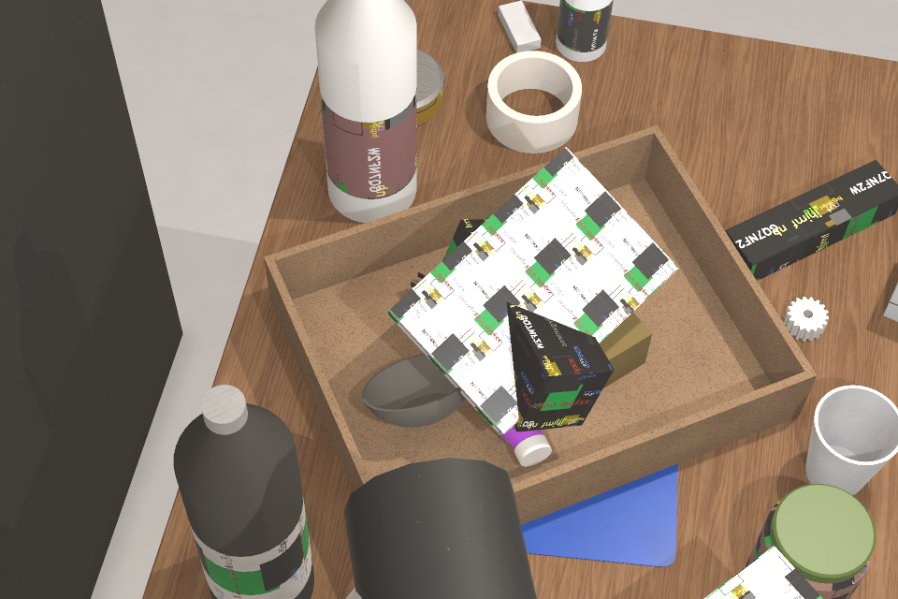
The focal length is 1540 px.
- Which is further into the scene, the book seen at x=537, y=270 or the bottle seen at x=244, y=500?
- the book
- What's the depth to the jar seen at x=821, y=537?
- 1.18 metres
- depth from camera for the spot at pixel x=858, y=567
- 1.17 metres
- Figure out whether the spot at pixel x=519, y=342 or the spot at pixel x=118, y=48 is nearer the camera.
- the spot at pixel x=519, y=342
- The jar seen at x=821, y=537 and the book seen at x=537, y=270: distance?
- 0.32 metres
